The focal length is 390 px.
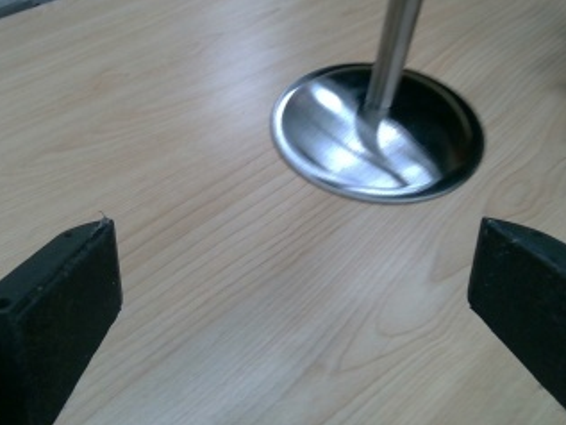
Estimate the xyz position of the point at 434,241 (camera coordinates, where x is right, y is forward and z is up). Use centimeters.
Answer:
(8.5, 22.5, -1.7)

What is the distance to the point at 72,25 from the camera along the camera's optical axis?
0.371 m

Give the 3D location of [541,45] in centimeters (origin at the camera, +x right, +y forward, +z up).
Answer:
(22.1, 34.9, 14.4)

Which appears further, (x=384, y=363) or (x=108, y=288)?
(x=384, y=363)

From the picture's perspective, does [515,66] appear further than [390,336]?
Yes

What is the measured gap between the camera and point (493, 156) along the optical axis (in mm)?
267

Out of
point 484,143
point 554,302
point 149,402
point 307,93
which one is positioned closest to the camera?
point 554,302

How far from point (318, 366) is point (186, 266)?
87 millimetres

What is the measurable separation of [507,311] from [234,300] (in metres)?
0.137

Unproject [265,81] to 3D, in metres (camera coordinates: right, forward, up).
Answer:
(-0.015, 0.315, 0.107)

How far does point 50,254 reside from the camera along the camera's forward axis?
0.072 meters

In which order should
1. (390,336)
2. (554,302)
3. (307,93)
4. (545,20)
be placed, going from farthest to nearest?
1. (545,20)
2. (307,93)
3. (390,336)
4. (554,302)

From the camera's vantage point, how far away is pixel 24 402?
0.191ft

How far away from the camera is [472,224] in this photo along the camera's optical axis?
0.766 ft

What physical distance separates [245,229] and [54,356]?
0.165 m

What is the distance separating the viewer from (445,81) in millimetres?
317

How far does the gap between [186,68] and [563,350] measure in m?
0.322

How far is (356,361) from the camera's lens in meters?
0.184

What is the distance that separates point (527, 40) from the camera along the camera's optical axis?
355 millimetres

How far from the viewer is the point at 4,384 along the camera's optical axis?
57 millimetres

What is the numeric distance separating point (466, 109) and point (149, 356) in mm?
264

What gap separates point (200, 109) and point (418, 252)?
0.185 metres

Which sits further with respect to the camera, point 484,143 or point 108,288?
point 484,143
